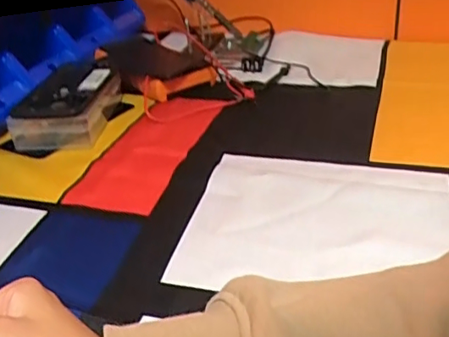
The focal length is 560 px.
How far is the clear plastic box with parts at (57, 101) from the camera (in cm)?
63.0
